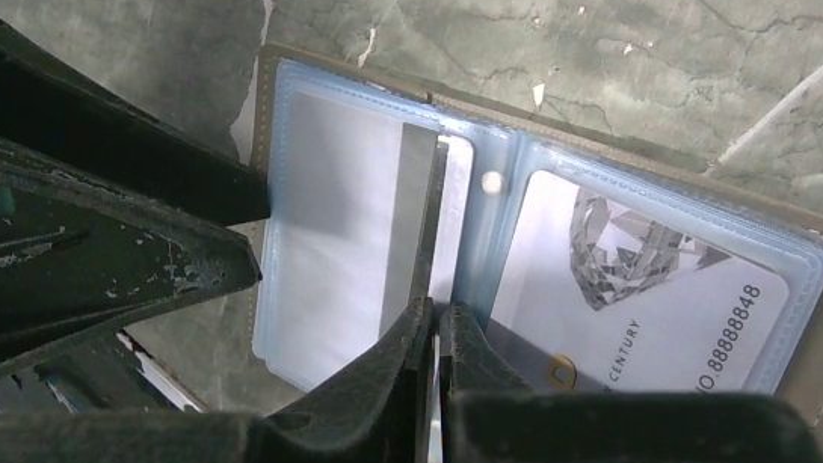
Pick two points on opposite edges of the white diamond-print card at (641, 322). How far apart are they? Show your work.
Actual span ≈ 5.4 cm
Edge pixels: (506, 264), (749, 369)
Apparent span = sqrt((749 - 506)^2 + (369 - 264)^2) = 265 px
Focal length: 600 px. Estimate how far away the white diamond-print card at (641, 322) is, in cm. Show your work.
Depth = focal length * actual span / apparent span = 600 * 5.4 / 265 = 12.2 cm
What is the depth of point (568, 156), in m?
0.125
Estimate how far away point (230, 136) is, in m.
0.184
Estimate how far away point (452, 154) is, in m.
0.137
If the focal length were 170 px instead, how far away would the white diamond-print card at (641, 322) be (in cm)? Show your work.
Depth = focal length * actual span / apparent span = 170 * 5.4 / 265 = 3.5 cm
